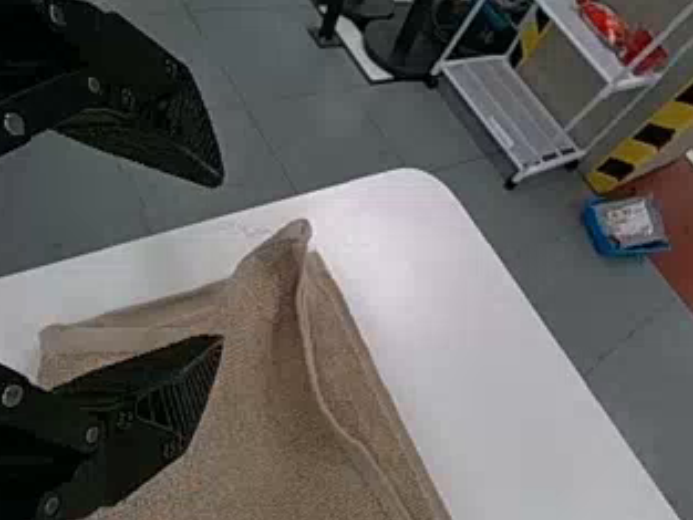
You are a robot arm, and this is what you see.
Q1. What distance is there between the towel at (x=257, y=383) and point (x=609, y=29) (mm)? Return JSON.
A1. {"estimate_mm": 1620}

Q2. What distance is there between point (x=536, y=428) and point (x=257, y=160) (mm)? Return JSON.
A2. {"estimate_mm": 1237}

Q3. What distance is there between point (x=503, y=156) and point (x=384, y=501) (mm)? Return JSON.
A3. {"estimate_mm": 1700}

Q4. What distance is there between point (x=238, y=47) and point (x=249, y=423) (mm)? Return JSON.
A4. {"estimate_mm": 1610}

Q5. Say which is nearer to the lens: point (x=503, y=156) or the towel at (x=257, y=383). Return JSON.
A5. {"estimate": "towel at (x=257, y=383)"}

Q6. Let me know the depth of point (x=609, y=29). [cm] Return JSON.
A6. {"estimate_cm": 139.3}

